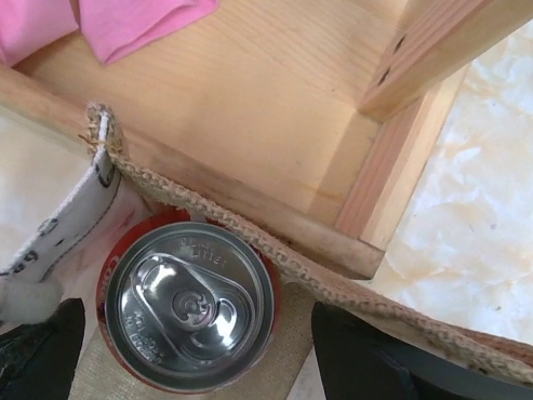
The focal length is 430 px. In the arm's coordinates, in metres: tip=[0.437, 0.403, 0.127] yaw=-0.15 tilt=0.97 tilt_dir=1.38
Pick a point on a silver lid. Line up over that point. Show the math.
Silver lid: pixel (189, 306)
Spot straight below the gripper: (199, 307)
Error right in the picture ≈ -0.004 m
Error up in the picture ≈ 0.001 m
Picture right, in the arm's axes = (cos(yaw), sin(yaw)) = (cos(-0.15), sin(-0.15)) = (0.989, -0.149)
Picture up, in the arm's axes = (-sin(yaw), cos(yaw)) = (0.149, 0.989)
Move = error right × picture right + error up × picture up = -0.004 × (0.989, -0.149) + 0.001 × (0.149, 0.989) = (-0.004, 0.002) m
Goal = tip + move = (0.437, 0.403) + (-0.004, 0.002) = (0.433, 0.405) m
Length of the move = √((-0.004)² + 0.002²) = 0.004 m
Lined up to begin with (within 0.02 m)? 0.004 < 0.02, so yes
